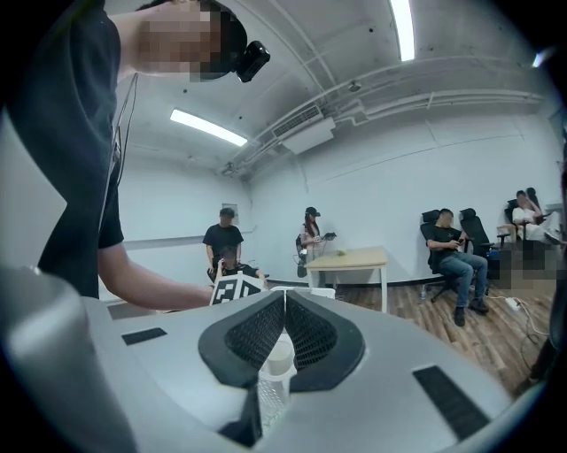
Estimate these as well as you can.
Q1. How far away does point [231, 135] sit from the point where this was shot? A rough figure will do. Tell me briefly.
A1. Point [231, 135] is at a depth of 1.78m.

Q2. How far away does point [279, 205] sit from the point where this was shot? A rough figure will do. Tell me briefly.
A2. Point [279, 205] is at a depth of 3.17m.

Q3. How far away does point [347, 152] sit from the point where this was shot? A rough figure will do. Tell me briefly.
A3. Point [347, 152] is at a depth of 2.19m.

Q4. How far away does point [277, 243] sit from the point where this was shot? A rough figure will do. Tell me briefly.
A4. Point [277, 243] is at a depth of 3.25m.

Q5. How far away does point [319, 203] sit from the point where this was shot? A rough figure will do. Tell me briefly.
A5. Point [319, 203] is at a depth of 2.59m.

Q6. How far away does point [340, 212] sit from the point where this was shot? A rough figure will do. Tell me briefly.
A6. Point [340, 212] is at a depth of 2.36m.

